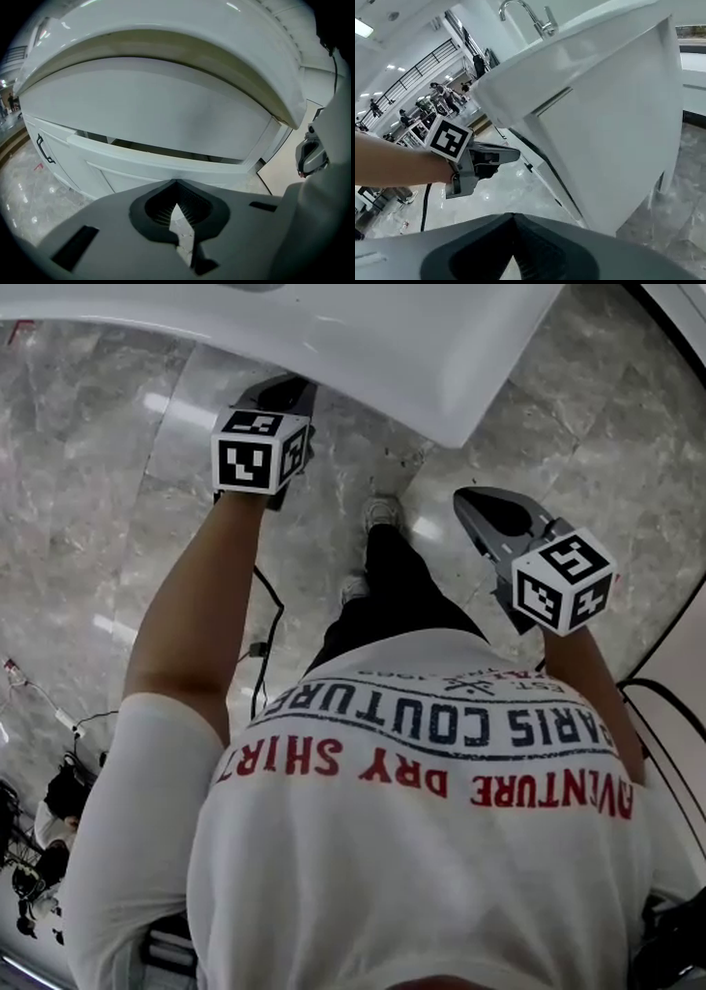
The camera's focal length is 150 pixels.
how far apart the sink at column 597, row 19 and the spot at pixel column 525, row 67
(A) 4.3 inches (B) 2.8 inches (C) 1.8 inches
-> (A)
how far apart the spot at pixel column 528, row 186 and the spot at pixel column 482, row 131
(A) 145.9 inches (B) 82.5 inches
-> (B)
how far apart the spot at pixel column 498, row 71 and the spot at pixel column 520, row 210
(A) 42.1 inches (B) 80.0 inches
-> (A)
how far apart the spot at pixel column 577, row 69 and the spot at pixel column 585, row 172
(A) 15.8 inches (B) 5.3 inches (C) 9.1 inches (D) 3.0 inches
-> (B)
